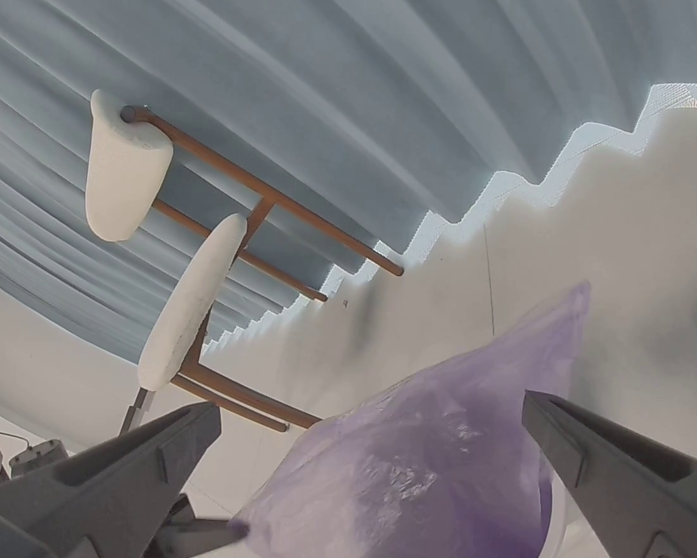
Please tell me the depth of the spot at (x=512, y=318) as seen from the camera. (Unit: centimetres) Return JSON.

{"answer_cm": 55.0}

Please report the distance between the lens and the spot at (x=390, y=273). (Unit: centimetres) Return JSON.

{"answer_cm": 91.7}

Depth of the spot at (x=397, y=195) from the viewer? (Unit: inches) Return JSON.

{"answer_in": 31.2}

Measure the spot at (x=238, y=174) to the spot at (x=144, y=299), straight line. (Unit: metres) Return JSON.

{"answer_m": 1.283}

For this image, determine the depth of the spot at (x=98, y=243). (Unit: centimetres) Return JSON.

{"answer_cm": 117.8}

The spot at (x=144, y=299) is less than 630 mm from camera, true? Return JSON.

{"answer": false}

